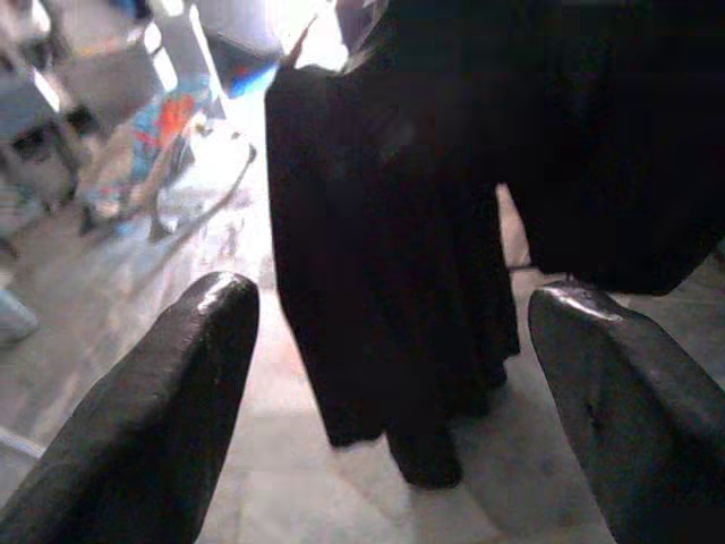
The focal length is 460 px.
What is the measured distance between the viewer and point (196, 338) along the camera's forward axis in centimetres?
7.1

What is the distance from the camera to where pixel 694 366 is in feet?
0.212

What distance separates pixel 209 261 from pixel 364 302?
1.041 m

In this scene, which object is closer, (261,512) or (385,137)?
(385,137)

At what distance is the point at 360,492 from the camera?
2.585 feet

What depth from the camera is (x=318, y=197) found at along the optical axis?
39.9 centimetres

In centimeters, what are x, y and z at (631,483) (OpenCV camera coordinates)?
(3.9, 3.1, 6.8)

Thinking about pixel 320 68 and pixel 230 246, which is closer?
pixel 320 68

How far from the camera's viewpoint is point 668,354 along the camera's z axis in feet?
0.218

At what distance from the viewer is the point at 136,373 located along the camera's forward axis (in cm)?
6.4

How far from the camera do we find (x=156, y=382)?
0.205 feet

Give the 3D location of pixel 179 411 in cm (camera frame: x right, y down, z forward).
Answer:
(-2.6, 1.9, 6.3)

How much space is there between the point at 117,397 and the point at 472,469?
820mm

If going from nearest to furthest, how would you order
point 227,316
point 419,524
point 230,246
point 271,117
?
point 227,316 → point 271,117 → point 419,524 → point 230,246

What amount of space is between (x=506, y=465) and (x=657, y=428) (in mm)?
807

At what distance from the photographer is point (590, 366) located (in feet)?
0.252

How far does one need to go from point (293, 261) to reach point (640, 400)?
355 millimetres

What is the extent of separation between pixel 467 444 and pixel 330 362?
0.468m

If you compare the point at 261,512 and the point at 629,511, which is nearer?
the point at 629,511

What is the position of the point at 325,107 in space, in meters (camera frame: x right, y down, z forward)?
(-0.035, -0.140, 0.392)

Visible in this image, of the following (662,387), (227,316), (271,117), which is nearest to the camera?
(662,387)

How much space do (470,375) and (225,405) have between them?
0.713m

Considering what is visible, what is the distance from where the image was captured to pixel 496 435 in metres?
0.820
